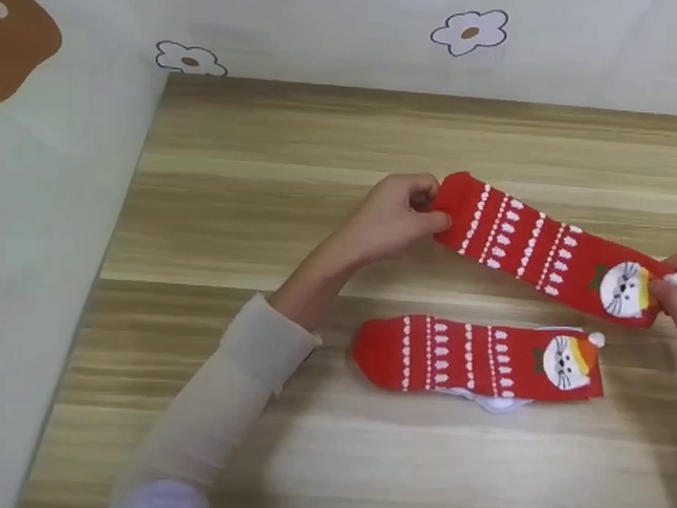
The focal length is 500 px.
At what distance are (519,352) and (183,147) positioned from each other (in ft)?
1.618

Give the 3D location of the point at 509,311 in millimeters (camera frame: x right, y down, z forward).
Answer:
(199, 67, 562)

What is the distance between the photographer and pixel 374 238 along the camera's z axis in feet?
1.505

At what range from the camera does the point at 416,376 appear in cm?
52.6

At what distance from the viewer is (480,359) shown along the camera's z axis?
522 millimetres

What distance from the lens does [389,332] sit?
1.767ft

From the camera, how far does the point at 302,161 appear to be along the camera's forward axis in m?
0.664

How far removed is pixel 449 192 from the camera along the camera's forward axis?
1.638 ft

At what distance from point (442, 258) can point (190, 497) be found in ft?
1.158

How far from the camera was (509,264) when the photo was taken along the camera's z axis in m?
0.509

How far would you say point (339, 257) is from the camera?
45.8cm

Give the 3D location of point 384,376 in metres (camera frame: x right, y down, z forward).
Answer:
(0.049, 0.126, 0.524)

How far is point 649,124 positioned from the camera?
61.5cm

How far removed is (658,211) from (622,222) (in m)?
0.054

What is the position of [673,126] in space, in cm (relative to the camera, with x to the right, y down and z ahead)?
(45.7, -17.3, 61.0)

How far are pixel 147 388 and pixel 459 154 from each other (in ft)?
1.475

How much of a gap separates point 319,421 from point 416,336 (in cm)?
13.5

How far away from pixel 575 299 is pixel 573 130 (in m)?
0.270
